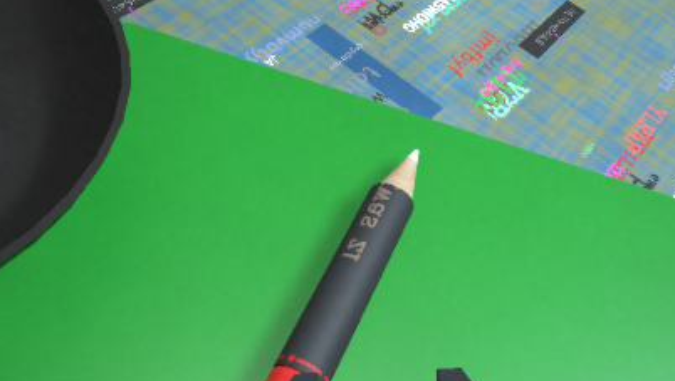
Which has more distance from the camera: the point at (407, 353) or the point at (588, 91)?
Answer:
It's the point at (588, 91).
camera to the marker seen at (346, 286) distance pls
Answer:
It's about 22.4 centimeters away.
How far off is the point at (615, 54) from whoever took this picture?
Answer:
The depth is 33.9 centimeters.
